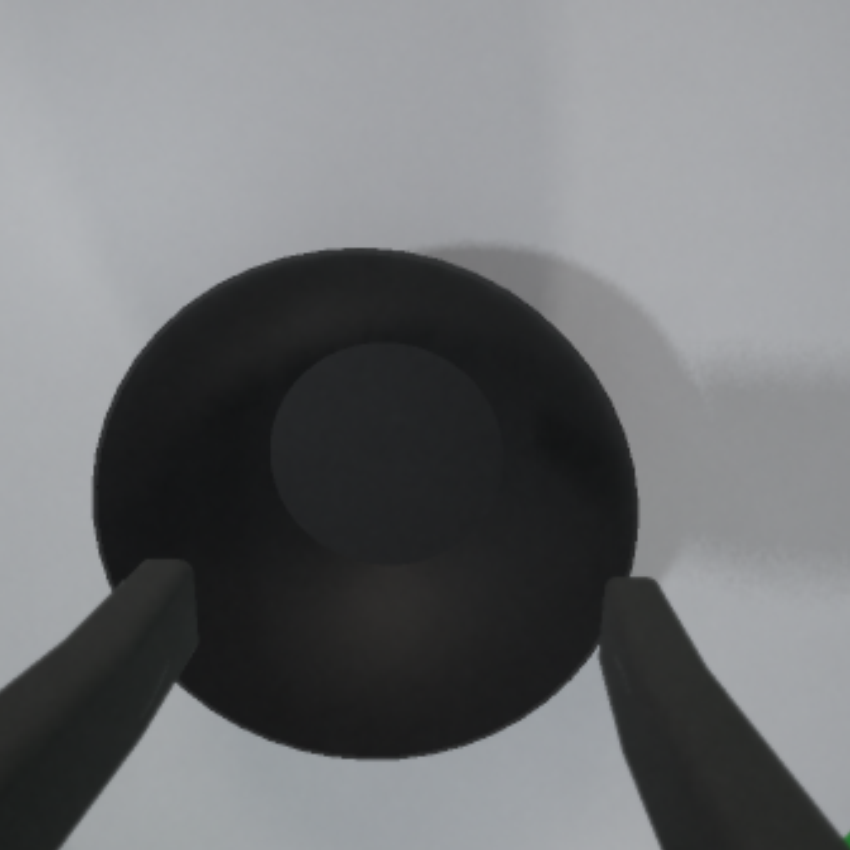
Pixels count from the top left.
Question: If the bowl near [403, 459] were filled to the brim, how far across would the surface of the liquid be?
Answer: 143 millimetres

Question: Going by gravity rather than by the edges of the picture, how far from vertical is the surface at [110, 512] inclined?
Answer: 5°

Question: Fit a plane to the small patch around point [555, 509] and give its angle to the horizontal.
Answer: 52°

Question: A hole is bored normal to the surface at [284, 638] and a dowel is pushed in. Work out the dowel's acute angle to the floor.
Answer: 31°

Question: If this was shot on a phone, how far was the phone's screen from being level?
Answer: 16°

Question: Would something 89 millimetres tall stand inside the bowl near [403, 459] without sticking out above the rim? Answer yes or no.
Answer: No

